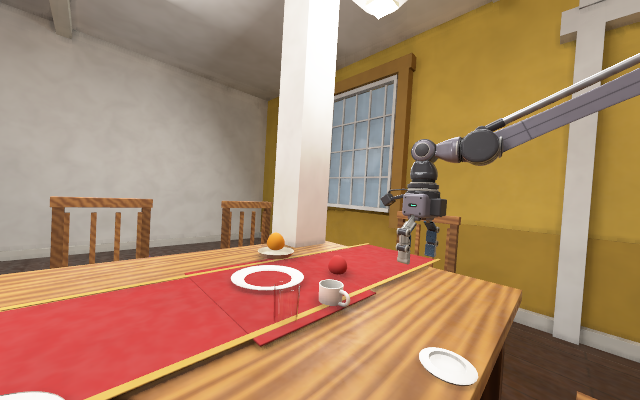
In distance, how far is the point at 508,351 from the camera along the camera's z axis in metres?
1.757

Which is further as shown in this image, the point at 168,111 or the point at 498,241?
the point at 168,111

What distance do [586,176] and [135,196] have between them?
5613 mm

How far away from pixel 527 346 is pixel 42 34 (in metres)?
6.437

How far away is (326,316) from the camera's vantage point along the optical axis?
2.053 feet

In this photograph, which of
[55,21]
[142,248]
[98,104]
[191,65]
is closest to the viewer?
[142,248]

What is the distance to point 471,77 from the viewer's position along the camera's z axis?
261.0cm

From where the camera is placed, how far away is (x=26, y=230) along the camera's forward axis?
317.1 centimetres

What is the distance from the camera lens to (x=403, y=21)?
2.847m

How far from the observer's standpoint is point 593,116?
1870 mm

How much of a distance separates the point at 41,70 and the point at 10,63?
256 mm

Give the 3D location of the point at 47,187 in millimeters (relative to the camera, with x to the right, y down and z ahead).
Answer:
(-3776, -173, 3279)

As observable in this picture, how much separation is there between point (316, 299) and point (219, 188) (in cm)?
472.6

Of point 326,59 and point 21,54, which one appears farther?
point 21,54

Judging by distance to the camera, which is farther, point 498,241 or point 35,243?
point 35,243

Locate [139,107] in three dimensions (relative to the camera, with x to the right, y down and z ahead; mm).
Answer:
(-3000, -1537, 3932)

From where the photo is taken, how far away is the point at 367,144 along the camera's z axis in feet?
11.370

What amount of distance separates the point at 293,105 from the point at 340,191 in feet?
8.086

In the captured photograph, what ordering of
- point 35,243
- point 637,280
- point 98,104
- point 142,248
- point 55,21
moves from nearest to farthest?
point 142,248 < point 637,280 < point 55,21 < point 35,243 < point 98,104

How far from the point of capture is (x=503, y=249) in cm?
234.4

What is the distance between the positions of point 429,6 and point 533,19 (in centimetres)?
98.9

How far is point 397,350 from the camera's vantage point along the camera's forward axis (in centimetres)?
51.3

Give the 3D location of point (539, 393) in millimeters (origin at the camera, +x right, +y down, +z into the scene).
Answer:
(1277, 1125, 1376)
